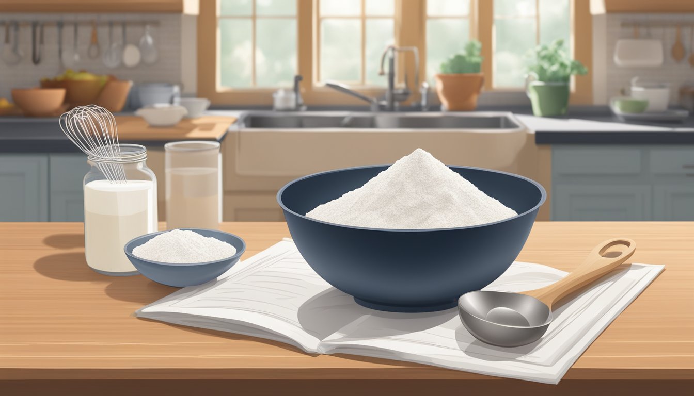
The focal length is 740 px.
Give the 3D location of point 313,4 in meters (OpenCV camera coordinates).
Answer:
(-0.17, -0.96, 3.69)

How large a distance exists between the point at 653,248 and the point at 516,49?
272cm

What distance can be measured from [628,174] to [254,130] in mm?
1444

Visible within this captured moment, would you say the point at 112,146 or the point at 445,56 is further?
the point at 445,56

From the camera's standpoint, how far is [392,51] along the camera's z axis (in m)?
3.54

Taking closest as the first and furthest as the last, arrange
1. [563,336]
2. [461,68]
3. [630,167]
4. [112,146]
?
[563,336], [112,146], [630,167], [461,68]

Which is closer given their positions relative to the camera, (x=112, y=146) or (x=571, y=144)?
(x=112, y=146)

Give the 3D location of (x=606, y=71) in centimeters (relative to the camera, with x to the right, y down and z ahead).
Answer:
(128, -62, 365)

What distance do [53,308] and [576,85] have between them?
3.22m

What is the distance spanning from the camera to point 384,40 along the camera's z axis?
3.79 m

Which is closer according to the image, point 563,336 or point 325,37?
point 563,336

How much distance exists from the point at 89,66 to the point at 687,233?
3039 mm

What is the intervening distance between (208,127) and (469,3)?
1.60 meters

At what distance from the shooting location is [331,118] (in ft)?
11.5

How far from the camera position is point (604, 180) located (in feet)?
9.25

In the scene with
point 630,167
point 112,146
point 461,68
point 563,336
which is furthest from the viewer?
point 461,68

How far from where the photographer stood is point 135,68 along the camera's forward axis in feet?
11.9

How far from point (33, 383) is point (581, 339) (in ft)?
1.88

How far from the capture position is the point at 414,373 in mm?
740

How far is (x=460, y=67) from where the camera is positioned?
3.49 meters

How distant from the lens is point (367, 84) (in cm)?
382

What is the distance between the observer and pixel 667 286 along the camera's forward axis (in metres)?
1.00

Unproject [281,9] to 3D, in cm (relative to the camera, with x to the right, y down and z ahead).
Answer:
(-33, -96, 376)
